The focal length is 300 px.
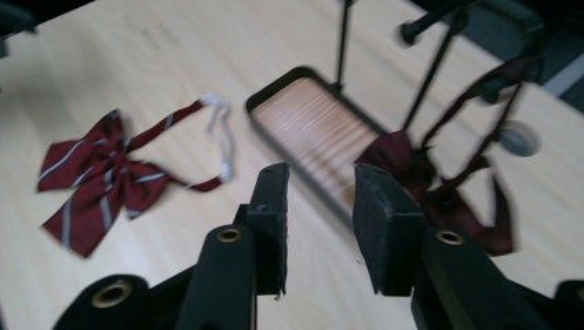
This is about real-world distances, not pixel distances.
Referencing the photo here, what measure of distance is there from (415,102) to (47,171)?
1.254ft

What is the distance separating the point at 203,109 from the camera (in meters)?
0.37

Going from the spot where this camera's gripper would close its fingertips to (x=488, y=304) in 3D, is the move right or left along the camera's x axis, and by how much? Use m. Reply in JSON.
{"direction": "right", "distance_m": 0.024}

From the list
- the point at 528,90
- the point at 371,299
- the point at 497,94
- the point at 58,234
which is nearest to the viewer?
the point at 497,94

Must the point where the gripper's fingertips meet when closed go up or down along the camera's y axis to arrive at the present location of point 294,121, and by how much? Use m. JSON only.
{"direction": "up", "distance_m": 0.056}

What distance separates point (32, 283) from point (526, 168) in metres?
0.51

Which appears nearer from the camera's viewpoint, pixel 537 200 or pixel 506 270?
pixel 506 270

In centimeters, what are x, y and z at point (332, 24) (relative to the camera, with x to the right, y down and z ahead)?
(5.9, -20.3, 42.8)

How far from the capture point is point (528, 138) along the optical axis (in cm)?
33.8

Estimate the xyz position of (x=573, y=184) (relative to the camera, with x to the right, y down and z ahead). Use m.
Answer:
(0.293, 0.021, 0.309)

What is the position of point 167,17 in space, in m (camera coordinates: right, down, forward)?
(-0.187, -0.223, 0.448)

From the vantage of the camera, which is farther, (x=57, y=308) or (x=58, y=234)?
(x=58, y=234)

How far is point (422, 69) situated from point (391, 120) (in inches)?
3.68

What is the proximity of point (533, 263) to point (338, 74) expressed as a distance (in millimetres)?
261

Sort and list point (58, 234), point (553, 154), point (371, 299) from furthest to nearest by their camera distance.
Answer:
1. point (553, 154)
2. point (58, 234)
3. point (371, 299)

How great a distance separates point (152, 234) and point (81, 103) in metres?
0.21

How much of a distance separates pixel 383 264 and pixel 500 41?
164.5cm

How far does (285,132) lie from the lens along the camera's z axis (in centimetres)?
33.7

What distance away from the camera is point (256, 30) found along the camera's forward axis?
427 mm

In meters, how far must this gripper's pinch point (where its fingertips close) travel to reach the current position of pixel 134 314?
0.07

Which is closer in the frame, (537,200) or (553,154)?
(537,200)

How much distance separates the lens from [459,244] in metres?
0.07

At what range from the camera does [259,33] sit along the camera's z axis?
16.68 inches

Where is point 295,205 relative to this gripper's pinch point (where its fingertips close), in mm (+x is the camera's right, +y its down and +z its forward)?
(-5, 35, 195)

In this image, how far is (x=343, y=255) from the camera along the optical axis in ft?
0.93

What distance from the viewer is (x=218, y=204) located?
311 mm

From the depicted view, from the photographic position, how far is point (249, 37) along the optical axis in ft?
1.38
